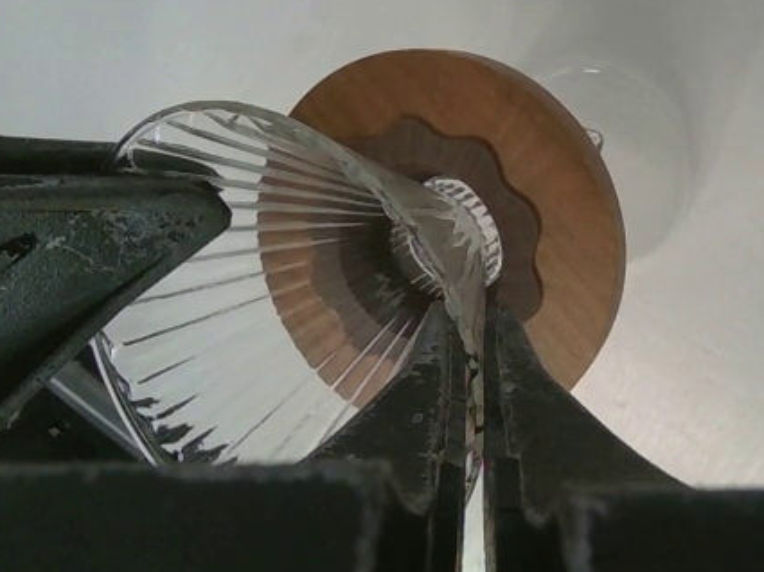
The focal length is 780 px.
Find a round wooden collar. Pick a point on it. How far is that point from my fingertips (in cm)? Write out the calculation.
Where the fingertips would meet: at (478, 320), depth ≈ 14.9 cm
Round wooden collar: at (439, 114), depth ≈ 17.8 cm
Ahead = object depth - fingertip depth = 17.8 - 14.9 = 2.9 cm
Right of the fingertips ≈ -0.9 cm
Down from the fingertips ≈ -4.4 cm
Straight-line distance = sqrt(ahead^2 + right^2 + down^2) = sqrt(2.9^2 + (-0.9)^2 + (-4.4)^2) = 5.3 cm
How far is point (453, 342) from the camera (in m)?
0.12
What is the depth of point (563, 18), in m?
0.31
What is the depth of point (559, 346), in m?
0.18
